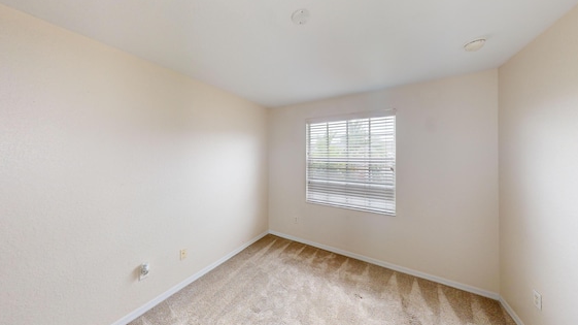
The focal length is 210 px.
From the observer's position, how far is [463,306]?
205 centimetres

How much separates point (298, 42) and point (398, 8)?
648mm

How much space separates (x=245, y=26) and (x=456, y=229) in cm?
271

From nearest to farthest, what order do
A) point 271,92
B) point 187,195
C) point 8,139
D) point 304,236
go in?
point 8,139 → point 187,195 → point 271,92 → point 304,236

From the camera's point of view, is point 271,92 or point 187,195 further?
point 271,92

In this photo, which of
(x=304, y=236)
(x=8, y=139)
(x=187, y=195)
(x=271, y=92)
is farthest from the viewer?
(x=304, y=236)

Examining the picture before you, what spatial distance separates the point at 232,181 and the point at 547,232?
2.85 m

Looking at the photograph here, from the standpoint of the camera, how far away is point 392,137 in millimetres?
2611

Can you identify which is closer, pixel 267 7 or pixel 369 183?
pixel 267 7

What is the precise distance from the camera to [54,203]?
1.36 meters

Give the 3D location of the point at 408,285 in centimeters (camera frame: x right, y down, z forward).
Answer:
(123, 127, 234)

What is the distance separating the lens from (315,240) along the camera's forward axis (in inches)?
125

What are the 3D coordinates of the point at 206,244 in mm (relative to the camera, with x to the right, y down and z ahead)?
(-967, 935, 2466)

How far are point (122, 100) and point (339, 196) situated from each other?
2.64 meters

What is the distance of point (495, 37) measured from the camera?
155cm

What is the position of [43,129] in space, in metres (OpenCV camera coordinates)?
(-1.58, -0.21, 1.30)

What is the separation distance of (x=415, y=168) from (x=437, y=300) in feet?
4.18

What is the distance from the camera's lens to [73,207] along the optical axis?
1445 millimetres

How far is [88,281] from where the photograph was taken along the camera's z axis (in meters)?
1.53

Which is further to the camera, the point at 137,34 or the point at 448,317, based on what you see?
the point at 448,317

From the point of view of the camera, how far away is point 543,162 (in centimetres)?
159

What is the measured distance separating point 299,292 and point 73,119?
2392 mm

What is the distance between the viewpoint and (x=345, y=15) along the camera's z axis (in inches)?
50.5
